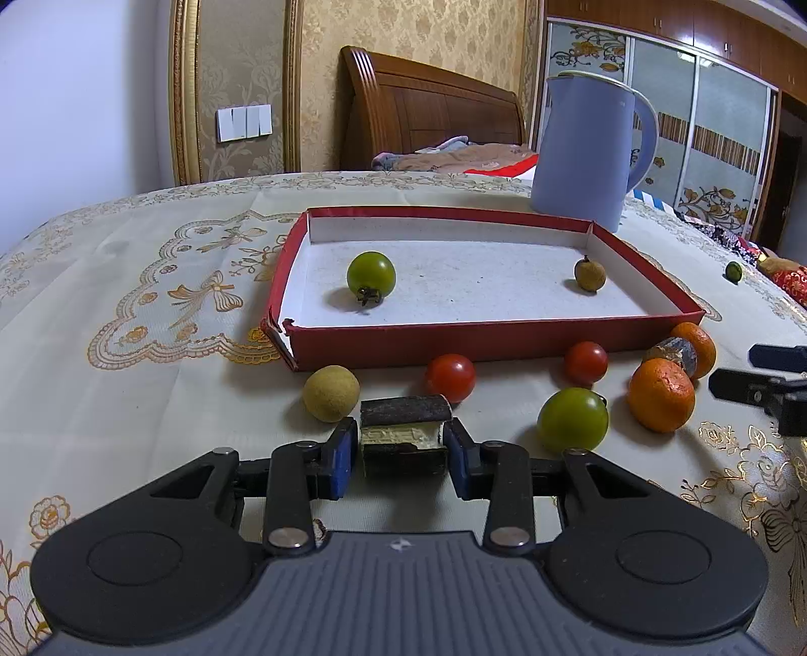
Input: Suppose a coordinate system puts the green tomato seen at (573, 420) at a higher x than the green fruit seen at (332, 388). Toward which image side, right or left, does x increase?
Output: right
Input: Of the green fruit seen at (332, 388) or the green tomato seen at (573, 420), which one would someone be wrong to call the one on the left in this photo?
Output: the green tomato
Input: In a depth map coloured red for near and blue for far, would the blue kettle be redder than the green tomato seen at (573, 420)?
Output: no
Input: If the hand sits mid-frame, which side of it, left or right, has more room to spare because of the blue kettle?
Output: left
